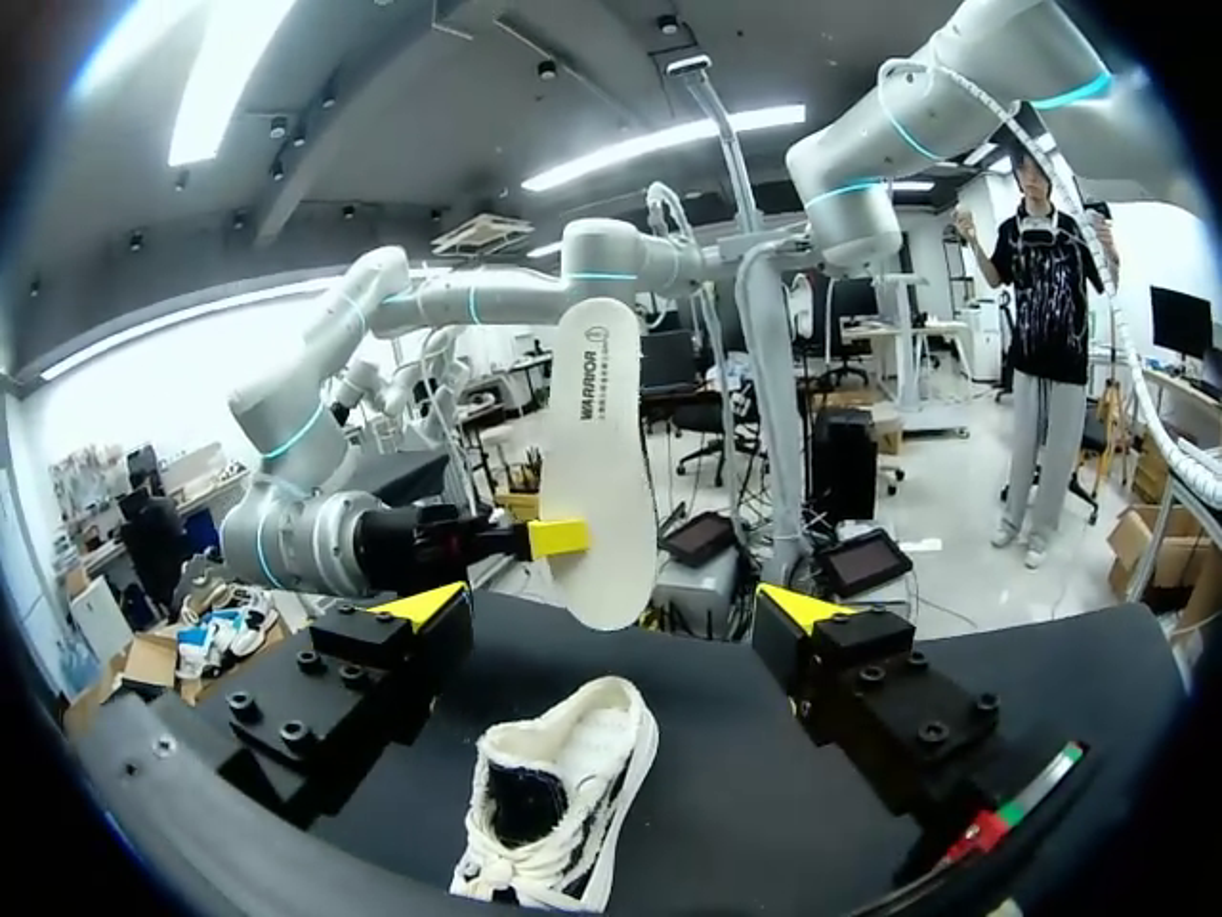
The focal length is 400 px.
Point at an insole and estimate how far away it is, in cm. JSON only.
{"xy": [596, 482], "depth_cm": 28.6}
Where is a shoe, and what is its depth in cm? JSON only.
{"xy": [587, 782], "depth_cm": 22.6}
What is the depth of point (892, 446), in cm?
237.1
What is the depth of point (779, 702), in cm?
27.7
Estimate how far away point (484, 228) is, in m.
4.20
